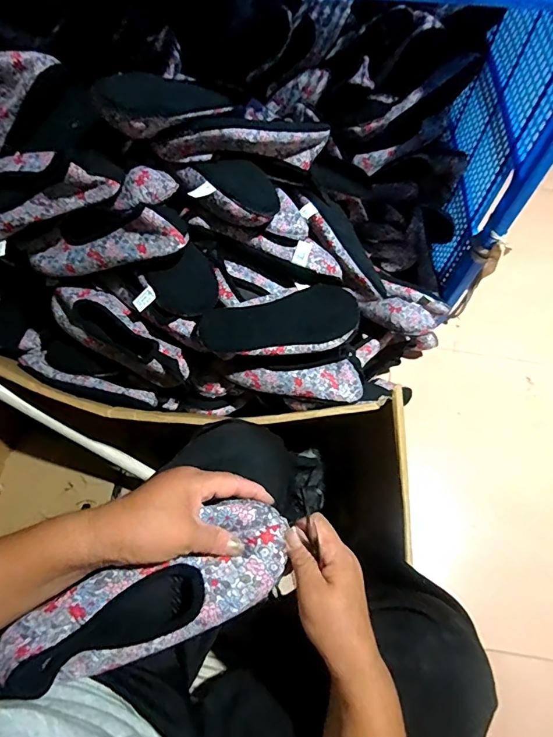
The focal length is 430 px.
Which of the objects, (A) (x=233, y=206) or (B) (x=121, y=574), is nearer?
(B) (x=121, y=574)

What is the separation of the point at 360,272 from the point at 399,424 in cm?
24.6

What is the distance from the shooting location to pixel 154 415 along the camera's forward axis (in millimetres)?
640

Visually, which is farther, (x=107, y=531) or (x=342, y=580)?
(x=342, y=580)

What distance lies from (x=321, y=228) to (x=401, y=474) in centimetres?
40.7

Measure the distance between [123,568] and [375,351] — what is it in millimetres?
620

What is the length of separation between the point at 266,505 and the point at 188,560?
0.265 ft

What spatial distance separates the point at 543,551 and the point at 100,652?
0.877 m

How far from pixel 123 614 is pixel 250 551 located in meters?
0.115

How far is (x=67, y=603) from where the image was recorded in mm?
351

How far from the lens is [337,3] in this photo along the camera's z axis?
75.1cm

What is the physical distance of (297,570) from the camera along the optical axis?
1.203 ft

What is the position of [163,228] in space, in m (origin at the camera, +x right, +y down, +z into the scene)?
(-0.149, -0.185, 0.567)

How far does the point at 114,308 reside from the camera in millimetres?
642

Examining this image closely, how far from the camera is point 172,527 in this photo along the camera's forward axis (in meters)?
0.336

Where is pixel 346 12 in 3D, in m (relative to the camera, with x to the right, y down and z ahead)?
(0.125, -0.636, 0.768)

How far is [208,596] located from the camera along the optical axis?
352mm

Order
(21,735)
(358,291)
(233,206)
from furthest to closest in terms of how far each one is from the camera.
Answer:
(358,291) > (233,206) > (21,735)

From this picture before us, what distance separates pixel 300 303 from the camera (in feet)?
2.112

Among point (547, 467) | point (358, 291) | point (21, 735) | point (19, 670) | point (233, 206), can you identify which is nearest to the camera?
point (21, 735)

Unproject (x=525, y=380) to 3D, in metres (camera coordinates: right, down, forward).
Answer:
(0.584, 0.028, 1.005)

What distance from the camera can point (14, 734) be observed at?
265 mm

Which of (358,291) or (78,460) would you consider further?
(78,460)
